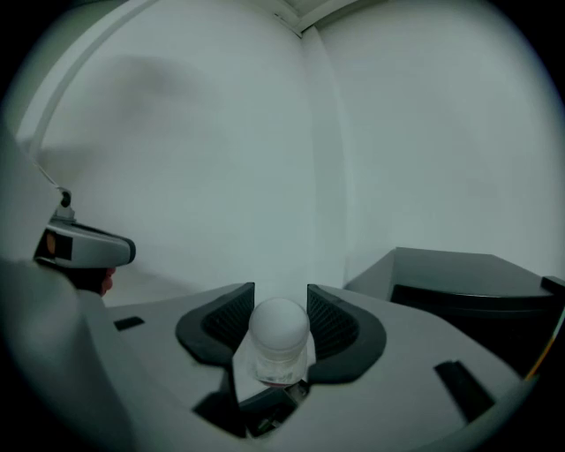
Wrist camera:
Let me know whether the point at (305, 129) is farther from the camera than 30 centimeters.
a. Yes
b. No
a. Yes
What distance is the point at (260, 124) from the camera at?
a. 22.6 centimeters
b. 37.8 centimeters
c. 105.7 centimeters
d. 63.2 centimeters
b. 37.8 centimeters
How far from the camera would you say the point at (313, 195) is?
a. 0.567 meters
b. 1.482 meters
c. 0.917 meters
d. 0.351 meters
a. 0.567 meters
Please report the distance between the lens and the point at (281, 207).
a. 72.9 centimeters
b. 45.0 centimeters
b. 45.0 centimeters
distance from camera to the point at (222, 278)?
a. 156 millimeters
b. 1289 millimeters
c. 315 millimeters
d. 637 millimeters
c. 315 millimeters
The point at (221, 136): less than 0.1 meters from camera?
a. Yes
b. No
b. No
